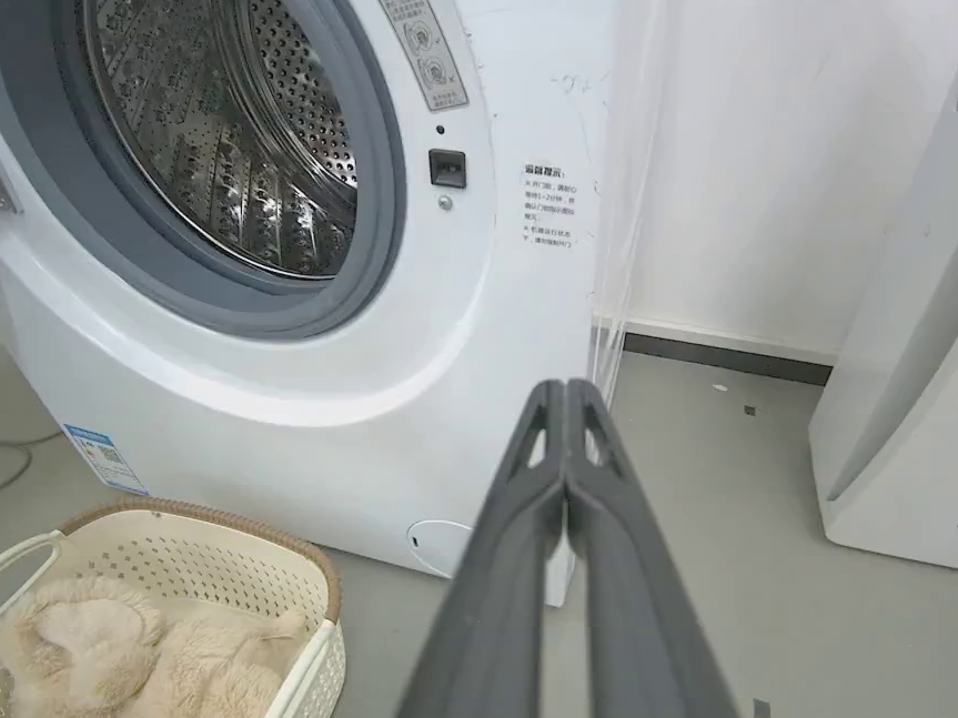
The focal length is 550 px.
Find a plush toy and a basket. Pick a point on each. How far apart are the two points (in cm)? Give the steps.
Plush toy: pixel (76, 637), depth ≈ 42.5 cm
Basket: pixel (189, 550), depth ≈ 54.5 cm
Offset across the image ≈ 3.7 cm
Depth offset = 54.5 - 42.5 = 12.0 cm
Straight-line distance = √(offset across the image² + depth offset²) = √(3.7² + 12.0²) = 12.6 cm
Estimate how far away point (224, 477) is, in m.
0.587
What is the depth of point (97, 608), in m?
0.443
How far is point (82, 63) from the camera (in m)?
0.437
